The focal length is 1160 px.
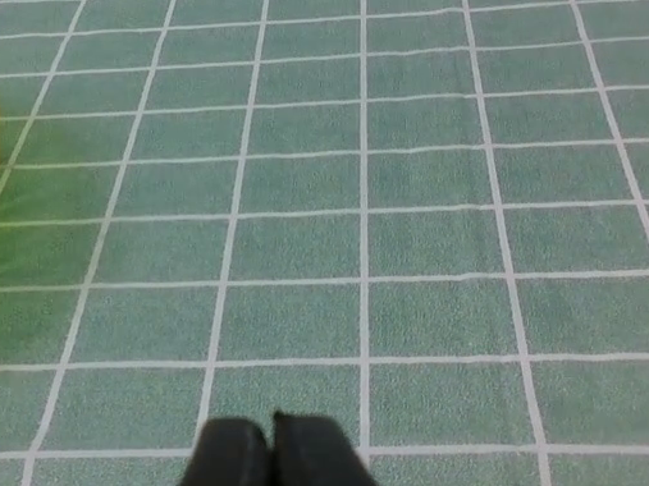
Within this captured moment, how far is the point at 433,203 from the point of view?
42.5 cm

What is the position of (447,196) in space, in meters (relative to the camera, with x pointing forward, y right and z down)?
(0.429, 0.045, -0.017)

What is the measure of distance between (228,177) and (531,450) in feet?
0.571

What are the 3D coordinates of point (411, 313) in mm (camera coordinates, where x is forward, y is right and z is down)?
(376, 28, 23)

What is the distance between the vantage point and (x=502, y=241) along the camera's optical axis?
405mm

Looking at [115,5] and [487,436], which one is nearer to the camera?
[487,436]

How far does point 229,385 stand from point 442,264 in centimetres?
8.9

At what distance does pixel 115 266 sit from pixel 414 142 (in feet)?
0.429

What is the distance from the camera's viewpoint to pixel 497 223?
413mm

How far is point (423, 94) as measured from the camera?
1.608 ft

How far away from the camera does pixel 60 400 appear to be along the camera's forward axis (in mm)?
351

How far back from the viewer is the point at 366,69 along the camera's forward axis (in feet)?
1.676

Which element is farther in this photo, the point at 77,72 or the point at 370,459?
the point at 77,72

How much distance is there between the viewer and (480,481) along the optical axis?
0.320 meters

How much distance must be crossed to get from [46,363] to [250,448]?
0.273 m

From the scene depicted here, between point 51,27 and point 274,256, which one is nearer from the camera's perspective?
point 274,256

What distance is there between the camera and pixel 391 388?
350mm

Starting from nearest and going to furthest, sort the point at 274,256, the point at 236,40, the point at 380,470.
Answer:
the point at 380,470 < the point at 274,256 < the point at 236,40

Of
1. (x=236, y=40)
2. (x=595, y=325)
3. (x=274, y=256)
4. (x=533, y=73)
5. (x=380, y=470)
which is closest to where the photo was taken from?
(x=380, y=470)

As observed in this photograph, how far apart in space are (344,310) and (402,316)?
0.062ft

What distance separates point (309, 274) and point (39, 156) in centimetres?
14.3

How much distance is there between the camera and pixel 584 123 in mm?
462

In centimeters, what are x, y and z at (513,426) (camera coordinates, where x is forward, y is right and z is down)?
(33.5, 5.3, 5.2)
